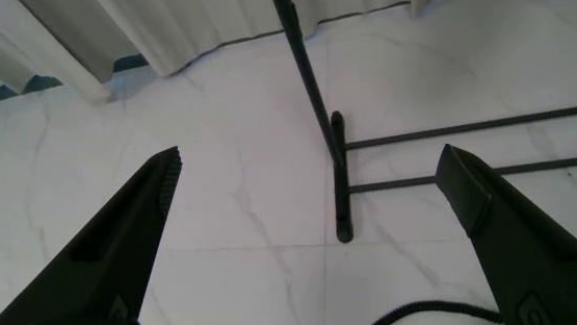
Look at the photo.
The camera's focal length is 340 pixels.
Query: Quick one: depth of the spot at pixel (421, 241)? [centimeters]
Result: 78.5 centimeters
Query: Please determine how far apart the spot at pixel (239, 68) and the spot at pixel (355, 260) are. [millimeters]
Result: 853 millimeters
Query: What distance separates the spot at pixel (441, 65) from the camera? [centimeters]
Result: 103.4 centimeters
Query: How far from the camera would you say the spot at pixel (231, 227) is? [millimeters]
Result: 952 millimeters
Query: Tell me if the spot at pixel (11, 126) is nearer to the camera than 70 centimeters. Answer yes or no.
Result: no
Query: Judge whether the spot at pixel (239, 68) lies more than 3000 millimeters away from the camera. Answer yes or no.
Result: no
